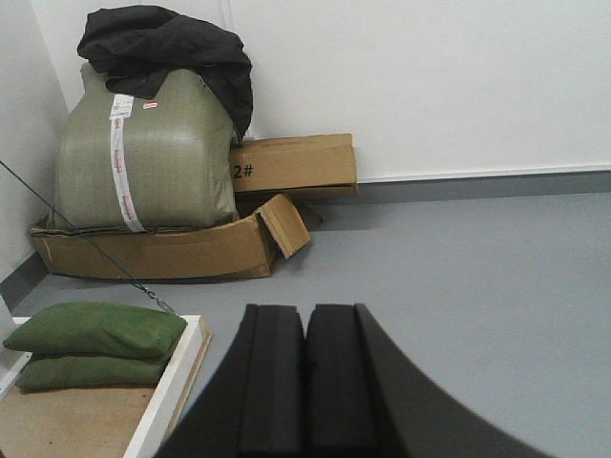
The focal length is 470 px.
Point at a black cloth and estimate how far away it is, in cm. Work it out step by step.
Pixel: (167, 43)
Edges: (85, 29), (252, 91)
Size in the image = √((252 − 85)² + (91 − 29)²) = 178 px
Physical size ≈ 61.9 cm
Depth = focal length × physical size ÷ size in the image = 470 × 61.9 ÷ 178 = 163.4 cm
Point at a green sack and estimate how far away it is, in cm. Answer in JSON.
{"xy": [144, 157], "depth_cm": 155.0}
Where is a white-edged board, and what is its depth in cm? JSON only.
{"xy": [177, 383], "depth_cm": 123.4}
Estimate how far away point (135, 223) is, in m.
1.584
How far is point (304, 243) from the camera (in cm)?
180.8
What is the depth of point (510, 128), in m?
1.916
